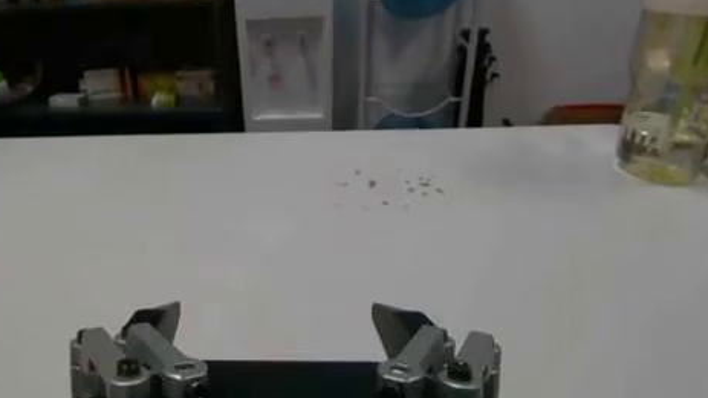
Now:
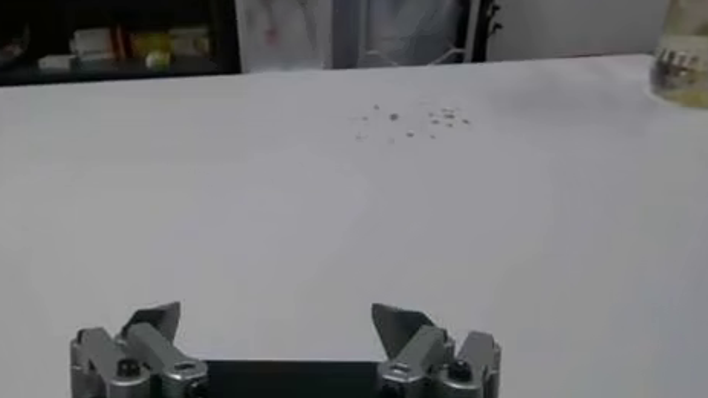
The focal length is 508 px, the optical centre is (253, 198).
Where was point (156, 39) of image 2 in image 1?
[163, 80]
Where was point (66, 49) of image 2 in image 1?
[75, 88]
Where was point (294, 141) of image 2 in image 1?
[280, 206]
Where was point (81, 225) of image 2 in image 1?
[76, 286]
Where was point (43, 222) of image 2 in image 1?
[41, 282]
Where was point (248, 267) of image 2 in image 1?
[227, 334]
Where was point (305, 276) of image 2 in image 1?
[278, 345]
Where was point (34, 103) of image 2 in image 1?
[40, 157]
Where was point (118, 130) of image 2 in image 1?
[116, 189]
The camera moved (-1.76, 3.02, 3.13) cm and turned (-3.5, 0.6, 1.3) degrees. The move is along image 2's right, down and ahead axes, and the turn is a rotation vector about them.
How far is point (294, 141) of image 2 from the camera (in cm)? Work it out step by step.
Match in image 1: (280, 206)
Lens distortion: small
Without the rotation = (280, 206) rotated by (3.5, -0.6, -1.3) degrees = (275, 174)
Parallax in y = 174 - 141 = 33 px
Pixels from centre = 174 - 198 = -24 px
Depth = (focal length × move down - pixels from centre × move ahead) / parallax = (508 × 3.02 - (-24) × 3.13) / 33 = (1534.16 - (-75.12)) / 33 = 1609.28 / 33 = 48.8 cm
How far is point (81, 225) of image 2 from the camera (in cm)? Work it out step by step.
Match in image 1: (76, 286)
Lens distortion: small
Without the rotation = (76, 286) rotated by (3.5, -0.6, -1.3) degrees = (73, 259)
Parallax in y = 259 - 225 = 34 px
Pixels from centre = 259 - 198 = 61 px
Depth = (focal length × move down - pixels from centre × move ahead) / parallax = (508 × 3.02 - 61 × 3.13) / 34 = (1534.16 - 190.93) / 34 = 1343.23 / 34 = 39.5 cm
